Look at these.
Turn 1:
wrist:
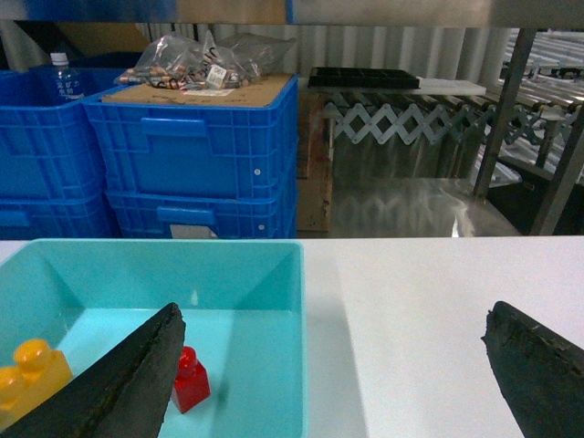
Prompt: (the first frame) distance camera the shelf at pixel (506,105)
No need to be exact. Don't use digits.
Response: One hundred twenty-one centimetres.

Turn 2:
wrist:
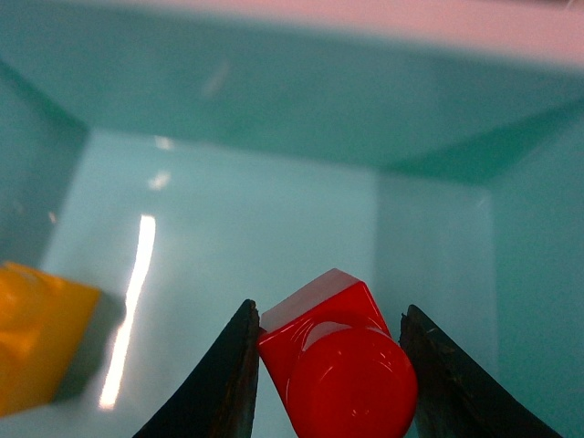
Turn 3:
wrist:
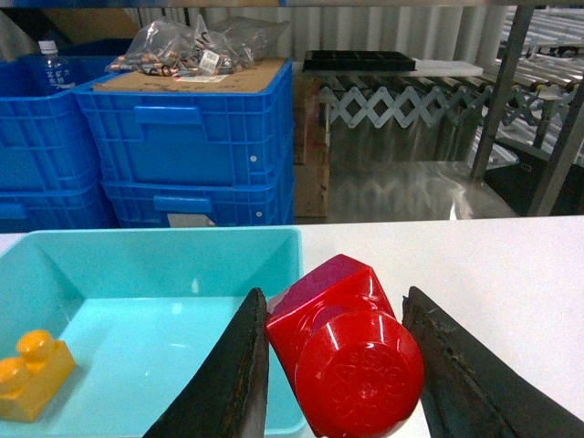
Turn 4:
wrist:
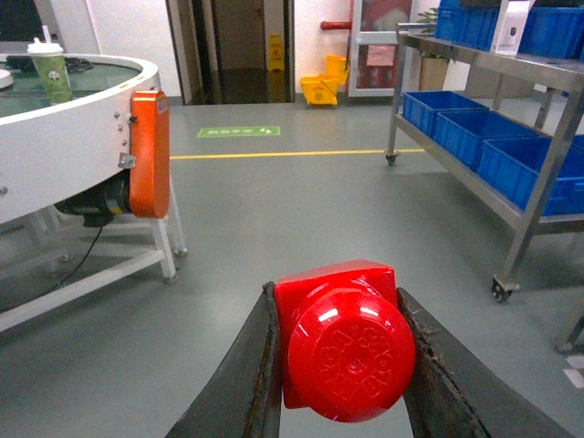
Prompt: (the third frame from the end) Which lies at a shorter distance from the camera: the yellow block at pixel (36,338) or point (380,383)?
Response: Point (380,383).

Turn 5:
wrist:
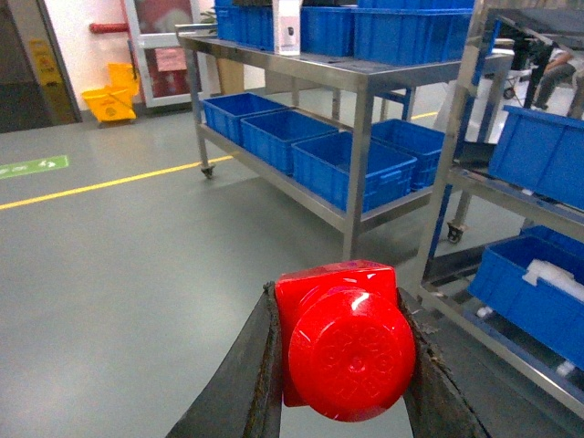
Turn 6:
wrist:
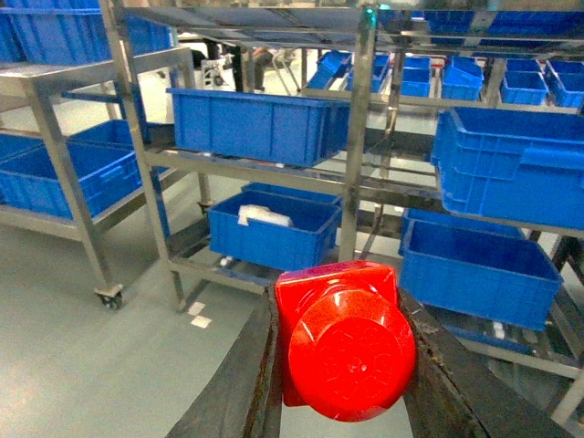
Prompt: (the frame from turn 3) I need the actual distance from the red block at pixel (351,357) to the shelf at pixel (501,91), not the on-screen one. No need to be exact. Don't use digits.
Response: One hundred forty centimetres.

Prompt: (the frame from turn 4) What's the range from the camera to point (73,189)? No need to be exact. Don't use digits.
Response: One hundred seven centimetres.

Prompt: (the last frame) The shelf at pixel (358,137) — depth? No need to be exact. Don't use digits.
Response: Eighty-six centimetres.

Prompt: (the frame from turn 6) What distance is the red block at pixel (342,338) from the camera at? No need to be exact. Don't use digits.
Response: Seven centimetres.

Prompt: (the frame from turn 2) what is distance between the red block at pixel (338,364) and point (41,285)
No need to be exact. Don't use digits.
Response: Fifteen centimetres.

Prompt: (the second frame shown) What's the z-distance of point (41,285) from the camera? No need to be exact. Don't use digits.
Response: Sixteen centimetres.

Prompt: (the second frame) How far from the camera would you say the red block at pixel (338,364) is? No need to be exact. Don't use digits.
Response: Seven centimetres.

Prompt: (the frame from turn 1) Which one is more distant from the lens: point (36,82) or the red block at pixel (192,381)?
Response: Point (36,82).

